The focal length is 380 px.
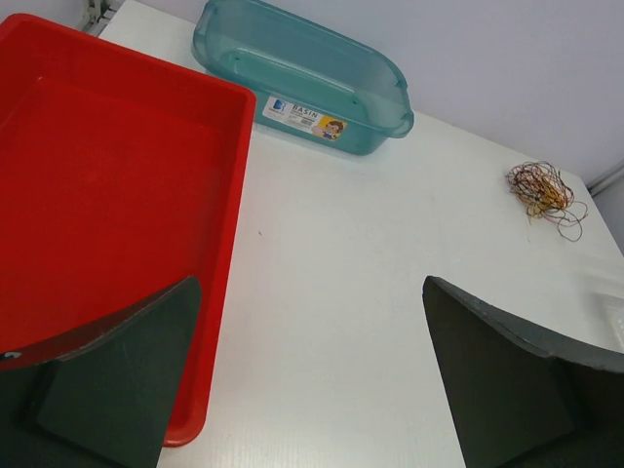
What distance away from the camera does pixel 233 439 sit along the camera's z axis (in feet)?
1.186

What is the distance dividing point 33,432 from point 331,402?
1.267 ft

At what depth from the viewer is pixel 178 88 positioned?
0.516m

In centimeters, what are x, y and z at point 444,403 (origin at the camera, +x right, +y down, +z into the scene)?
(18.2, 19.7, 46.1)

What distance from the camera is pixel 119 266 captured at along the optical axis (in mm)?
406

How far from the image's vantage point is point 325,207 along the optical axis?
1.862ft

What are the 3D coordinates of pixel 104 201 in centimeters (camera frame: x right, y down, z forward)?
(-22.3, -4.9, 44.3)

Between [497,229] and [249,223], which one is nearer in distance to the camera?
[249,223]

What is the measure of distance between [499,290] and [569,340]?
59.0 centimetres

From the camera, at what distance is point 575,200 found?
87.7 centimetres

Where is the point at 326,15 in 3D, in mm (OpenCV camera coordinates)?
(55, -420, 685)

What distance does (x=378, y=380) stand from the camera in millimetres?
447

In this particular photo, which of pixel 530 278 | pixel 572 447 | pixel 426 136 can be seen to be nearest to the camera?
pixel 572 447

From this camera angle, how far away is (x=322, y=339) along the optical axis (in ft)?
1.471

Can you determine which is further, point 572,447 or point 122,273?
point 122,273

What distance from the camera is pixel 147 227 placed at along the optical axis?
0.443m

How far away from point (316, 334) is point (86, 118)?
1.337ft

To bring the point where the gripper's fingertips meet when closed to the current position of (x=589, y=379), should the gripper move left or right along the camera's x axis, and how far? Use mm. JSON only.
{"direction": "right", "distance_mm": 47}

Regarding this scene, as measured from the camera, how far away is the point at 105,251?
411 millimetres

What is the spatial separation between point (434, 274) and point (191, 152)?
0.398m

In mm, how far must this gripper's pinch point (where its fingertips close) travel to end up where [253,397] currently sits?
280

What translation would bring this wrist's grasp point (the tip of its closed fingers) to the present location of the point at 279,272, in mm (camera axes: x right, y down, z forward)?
(-22, 19, 328)

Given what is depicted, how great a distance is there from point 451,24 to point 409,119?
0.713 ft

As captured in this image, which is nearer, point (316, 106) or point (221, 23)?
point (316, 106)

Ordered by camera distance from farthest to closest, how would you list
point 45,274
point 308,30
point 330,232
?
point 308,30, point 330,232, point 45,274

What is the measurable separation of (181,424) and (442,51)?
2.509 feet

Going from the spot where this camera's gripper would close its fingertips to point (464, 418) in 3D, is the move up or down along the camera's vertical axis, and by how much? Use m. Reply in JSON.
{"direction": "down", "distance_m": 0.033}
